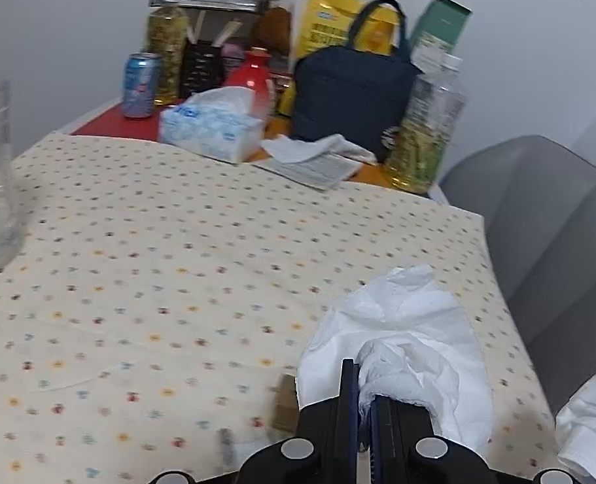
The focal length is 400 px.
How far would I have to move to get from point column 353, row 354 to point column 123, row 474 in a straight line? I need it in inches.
About 7.0 inches, straight-line.
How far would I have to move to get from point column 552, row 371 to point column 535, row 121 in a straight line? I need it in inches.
About 29.1 inches, straight-line.
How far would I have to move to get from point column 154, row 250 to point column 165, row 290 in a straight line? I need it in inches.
About 2.3 inches, straight-line.
